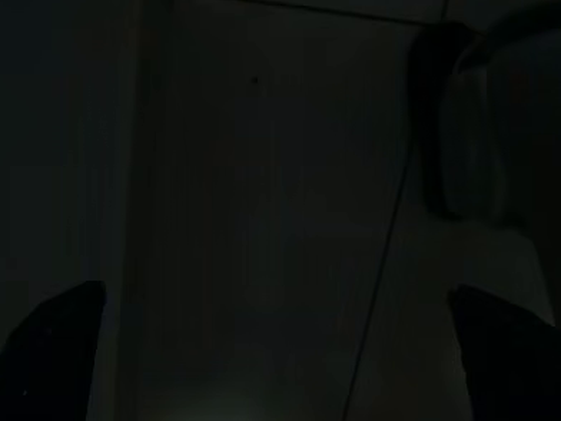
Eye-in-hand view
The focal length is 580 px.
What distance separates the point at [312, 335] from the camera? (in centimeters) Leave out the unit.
65.6

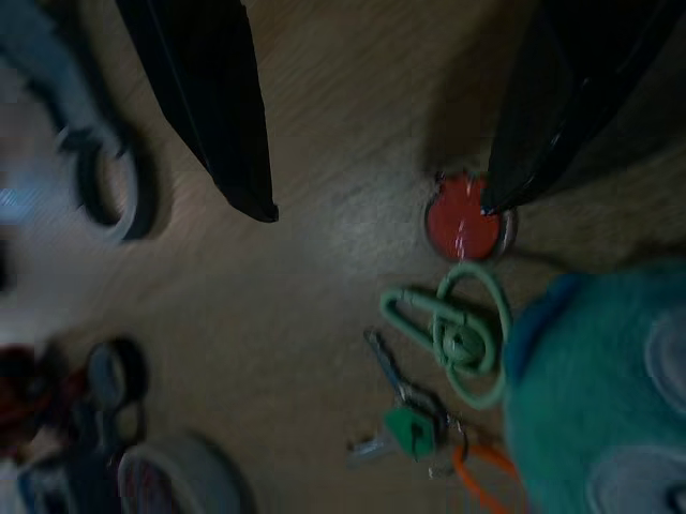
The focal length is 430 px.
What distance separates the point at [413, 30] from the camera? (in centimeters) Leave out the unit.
13.4

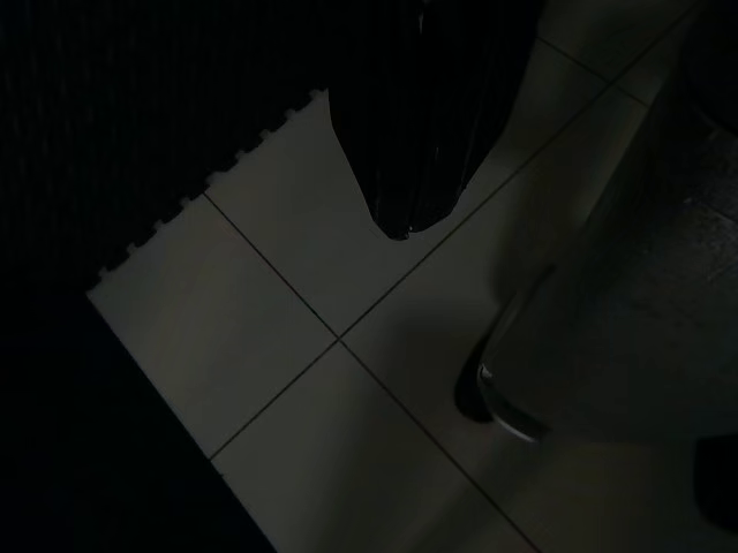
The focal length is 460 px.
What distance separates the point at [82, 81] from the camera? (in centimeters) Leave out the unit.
50.1

